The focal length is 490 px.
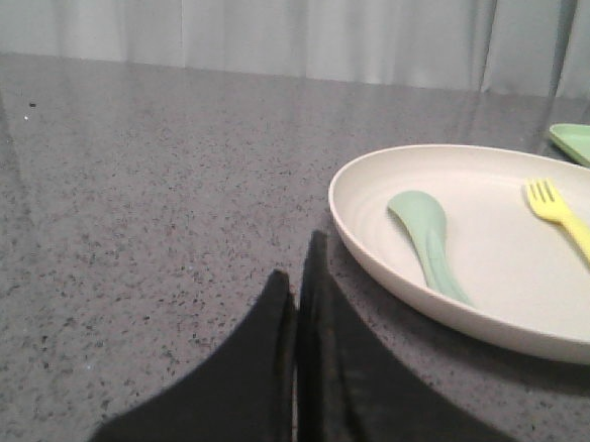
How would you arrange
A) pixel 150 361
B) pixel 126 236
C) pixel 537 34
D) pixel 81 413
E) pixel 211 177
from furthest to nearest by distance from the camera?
pixel 537 34 → pixel 211 177 → pixel 126 236 → pixel 150 361 → pixel 81 413

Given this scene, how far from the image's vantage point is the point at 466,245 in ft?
1.004

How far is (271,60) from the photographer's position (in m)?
0.717

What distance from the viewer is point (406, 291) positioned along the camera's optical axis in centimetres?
22.9

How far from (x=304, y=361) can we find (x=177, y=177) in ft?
0.969

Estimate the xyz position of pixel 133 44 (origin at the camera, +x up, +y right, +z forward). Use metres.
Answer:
(0.256, -0.234, 0.718)

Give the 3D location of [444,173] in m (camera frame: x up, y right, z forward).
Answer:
(0.037, 0.115, 0.380)

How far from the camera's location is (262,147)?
17.61 inches

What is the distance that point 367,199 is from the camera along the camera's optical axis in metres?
0.335

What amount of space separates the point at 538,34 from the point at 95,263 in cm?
66.2

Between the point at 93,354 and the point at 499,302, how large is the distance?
195 millimetres

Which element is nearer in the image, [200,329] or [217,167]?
[200,329]

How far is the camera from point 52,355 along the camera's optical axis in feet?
0.693

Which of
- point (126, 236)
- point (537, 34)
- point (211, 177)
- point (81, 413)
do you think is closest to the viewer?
point (81, 413)

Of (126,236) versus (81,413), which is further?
(126,236)

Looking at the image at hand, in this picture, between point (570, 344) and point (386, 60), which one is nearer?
point (570, 344)

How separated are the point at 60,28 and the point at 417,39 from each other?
51.3cm

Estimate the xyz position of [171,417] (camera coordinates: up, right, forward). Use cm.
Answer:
(-2.4, -1.5, 6.2)

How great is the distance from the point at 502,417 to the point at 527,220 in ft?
0.601

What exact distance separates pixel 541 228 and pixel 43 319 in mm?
299

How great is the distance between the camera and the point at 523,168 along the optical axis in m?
0.378

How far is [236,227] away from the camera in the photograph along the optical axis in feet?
1.035

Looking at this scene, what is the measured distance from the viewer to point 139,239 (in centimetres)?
29.5
